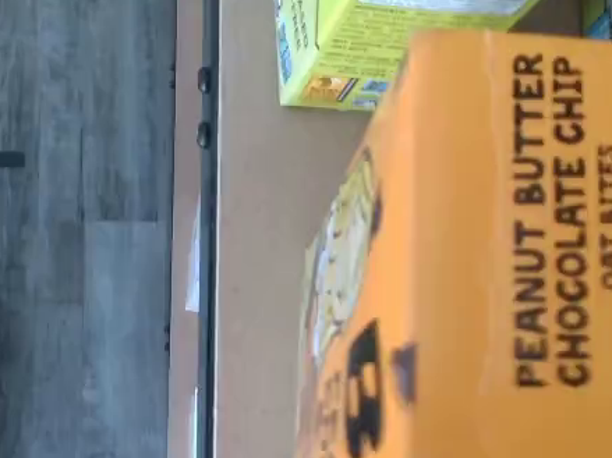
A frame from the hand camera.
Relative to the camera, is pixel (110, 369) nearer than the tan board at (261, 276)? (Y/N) N
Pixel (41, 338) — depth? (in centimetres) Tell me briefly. Pixel (41, 338) is at a depth of 92.3 centimetres.
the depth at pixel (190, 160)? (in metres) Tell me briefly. The distance between the lens and pixel (190, 160) is 0.920 metres.
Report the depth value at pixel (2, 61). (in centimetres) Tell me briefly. From where the picture was taken, pixel (2, 61) is about 99.3 centimetres away.
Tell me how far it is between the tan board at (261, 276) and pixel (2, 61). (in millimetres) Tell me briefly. Measured in 3D, the distance from the tan board at (261, 276) to pixel (2, 61) is 837 millimetres.
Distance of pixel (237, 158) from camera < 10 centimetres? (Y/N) N
